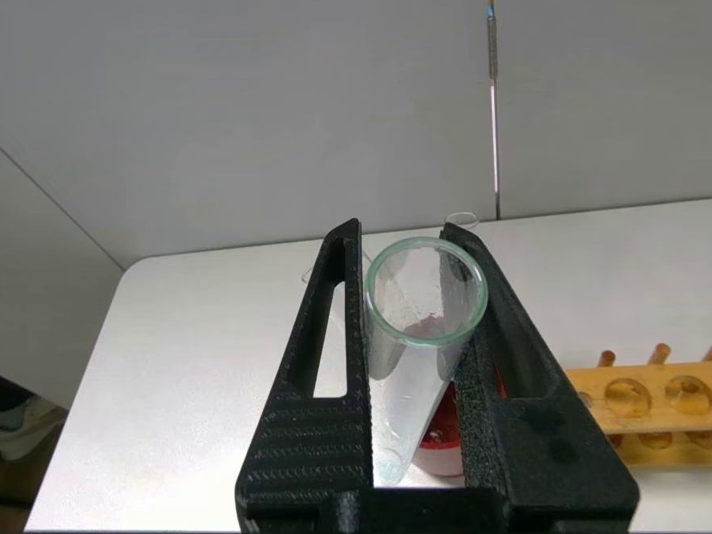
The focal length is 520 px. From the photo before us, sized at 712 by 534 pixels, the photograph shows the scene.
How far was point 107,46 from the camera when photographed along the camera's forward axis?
0.343m

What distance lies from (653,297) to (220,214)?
37.5 centimetres

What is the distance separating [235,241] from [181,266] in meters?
0.066

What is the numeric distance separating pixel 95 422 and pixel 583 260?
44.0cm

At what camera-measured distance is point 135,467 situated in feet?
1.363

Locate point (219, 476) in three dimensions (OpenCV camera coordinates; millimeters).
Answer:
(-104, 159, 395)

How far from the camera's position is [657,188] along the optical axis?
16.86 inches

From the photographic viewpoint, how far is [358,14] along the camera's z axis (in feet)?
1.036

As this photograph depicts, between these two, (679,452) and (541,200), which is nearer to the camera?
(679,452)

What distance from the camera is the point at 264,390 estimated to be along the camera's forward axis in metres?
0.431

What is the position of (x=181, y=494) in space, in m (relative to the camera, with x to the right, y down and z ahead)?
(-0.132, 0.172, 0.393)

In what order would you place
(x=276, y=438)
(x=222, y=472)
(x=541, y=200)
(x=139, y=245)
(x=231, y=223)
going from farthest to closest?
(x=139, y=245) > (x=231, y=223) > (x=541, y=200) > (x=222, y=472) > (x=276, y=438)

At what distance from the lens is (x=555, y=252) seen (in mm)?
440

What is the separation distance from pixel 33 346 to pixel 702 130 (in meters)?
0.874

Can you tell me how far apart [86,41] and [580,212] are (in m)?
0.411

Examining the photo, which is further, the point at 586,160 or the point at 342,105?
the point at 586,160

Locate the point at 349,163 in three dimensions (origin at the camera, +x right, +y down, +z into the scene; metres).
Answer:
(-0.005, -0.085, 0.424)

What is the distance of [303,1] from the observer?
311mm

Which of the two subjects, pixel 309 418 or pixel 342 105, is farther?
pixel 342 105

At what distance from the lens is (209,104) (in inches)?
14.97

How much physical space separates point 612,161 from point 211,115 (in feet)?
1.034

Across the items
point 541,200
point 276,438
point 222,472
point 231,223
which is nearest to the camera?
point 276,438

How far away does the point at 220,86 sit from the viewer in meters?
0.367
